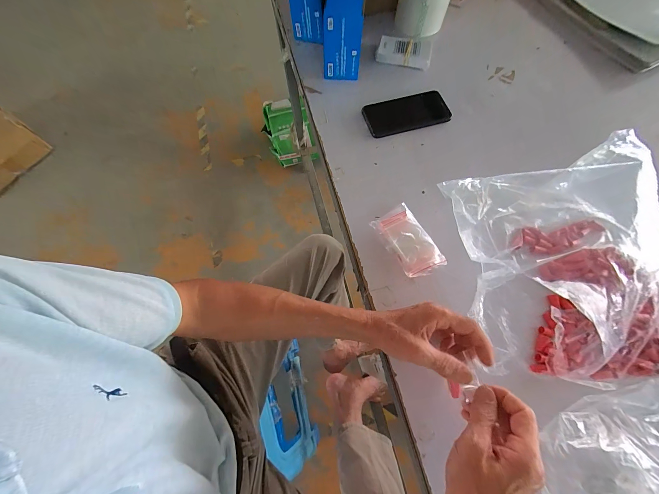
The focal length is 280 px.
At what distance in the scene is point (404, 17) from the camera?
0.65 metres

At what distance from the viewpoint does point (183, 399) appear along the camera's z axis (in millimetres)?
329

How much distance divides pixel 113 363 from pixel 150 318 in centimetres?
4.8

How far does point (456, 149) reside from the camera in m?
0.59

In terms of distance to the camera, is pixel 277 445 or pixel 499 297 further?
pixel 277 445

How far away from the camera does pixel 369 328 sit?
13.23 inches

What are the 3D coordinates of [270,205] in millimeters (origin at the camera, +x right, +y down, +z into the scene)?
(-290, -207, 1370)

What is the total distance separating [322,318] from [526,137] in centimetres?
58.9

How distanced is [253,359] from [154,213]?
1434mm

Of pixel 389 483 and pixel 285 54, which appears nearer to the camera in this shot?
pixel 389 483

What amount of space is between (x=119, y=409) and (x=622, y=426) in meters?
0.55

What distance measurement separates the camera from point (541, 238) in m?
0.44

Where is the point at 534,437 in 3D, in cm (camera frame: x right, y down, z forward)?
(18.7, 17.4, 25.4)

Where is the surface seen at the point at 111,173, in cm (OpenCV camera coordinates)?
(-132.3, -44.4, 169.1)

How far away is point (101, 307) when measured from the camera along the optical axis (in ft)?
0.83

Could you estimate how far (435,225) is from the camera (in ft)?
1.61

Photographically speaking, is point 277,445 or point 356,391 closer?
point 277,445

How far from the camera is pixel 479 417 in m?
0.28

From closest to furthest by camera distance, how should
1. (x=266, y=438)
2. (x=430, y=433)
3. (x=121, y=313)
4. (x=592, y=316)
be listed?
1. (x=121, y=313)
2. (x=592, y=316)
3. (x=430, y=433)
4. (x=266, y=438)

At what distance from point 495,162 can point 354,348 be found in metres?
0.66

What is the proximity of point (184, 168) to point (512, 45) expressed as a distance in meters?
1.54

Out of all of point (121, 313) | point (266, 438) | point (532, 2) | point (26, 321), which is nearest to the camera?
point (26, 321)

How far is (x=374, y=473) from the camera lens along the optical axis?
0.61 metres
